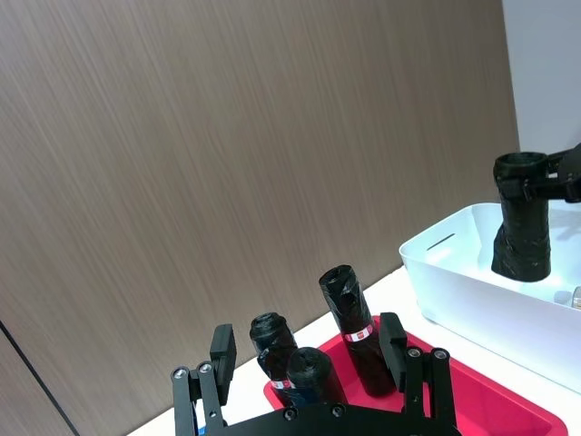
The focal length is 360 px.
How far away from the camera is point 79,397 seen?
1.562ft

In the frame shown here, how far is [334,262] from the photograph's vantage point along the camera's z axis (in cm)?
63.7

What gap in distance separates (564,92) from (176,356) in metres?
0.86

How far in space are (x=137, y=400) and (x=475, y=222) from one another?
591 mm

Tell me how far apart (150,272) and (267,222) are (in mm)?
186

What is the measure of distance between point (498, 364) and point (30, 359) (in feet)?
1.90

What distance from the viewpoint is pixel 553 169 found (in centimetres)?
37.5

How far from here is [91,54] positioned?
0.44 meters

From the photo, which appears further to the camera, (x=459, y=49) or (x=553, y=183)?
(x=459, y=49)

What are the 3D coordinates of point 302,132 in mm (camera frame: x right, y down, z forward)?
(17, -131, 576)

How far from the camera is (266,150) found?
1.814ft

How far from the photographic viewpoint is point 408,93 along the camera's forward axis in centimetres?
66.1

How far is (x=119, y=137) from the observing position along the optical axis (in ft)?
1.51

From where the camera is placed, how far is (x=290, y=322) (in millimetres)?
610

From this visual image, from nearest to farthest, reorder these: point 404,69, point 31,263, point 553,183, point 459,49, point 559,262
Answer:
point 553,183
point 31,263
point 559,262
point 404,69
point 459,49

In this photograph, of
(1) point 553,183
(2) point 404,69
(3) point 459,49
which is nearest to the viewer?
(1) point 553,183

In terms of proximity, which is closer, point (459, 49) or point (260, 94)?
point (260, 94)

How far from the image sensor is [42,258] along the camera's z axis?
1.440ft

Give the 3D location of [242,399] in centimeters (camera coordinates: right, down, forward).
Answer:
(-7.1, 26.5, 50.8)

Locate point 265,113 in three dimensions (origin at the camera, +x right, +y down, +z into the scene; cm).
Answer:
(-4.1, -15.2, 54.5)

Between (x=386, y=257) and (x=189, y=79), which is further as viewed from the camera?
(x=386, y=257)

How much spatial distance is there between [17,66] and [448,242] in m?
0.63

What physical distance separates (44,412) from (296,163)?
1.597 ft
